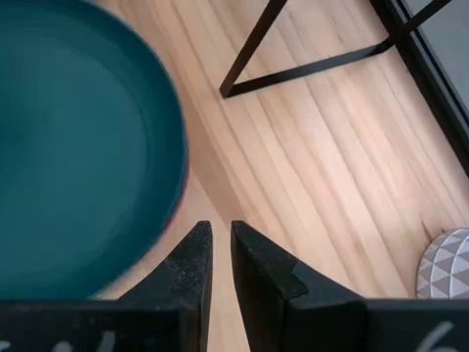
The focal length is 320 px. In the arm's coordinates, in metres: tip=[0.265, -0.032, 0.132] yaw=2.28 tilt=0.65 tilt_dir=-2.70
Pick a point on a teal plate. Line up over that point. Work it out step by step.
Teal plate: at (12, 147)
Spot straight below the gripper: (172, 248)
Error right in the picture: about -0.119 m
Error up in the picture: about 0.069 m
Picture right, in the arm's axes = (cos(yaw), sin(yaw)) = (cos(2.28), sin(2.28)) = (-0.651, 0.759)
Picture up, in the arm's axes = (-sin(yaw), cos(yaw)) = (-0.759, -0.651)
Move = error right * picture right + error up * picture up = -0.119 * (-0.651, 0.759) + 0.069 * (-0.759, -0.651) = (0.025, -0.135) m
Goal = tip + move = (0.265, -0.032) + (0.025, -0.135) = (0.290, -0.167) m
Length of the move = sqrt(0.025^2 + (-0.135)^2) = 0.137 m
Lined up before moving (within 0.02 m)? 0.137 >= 0.02, so no
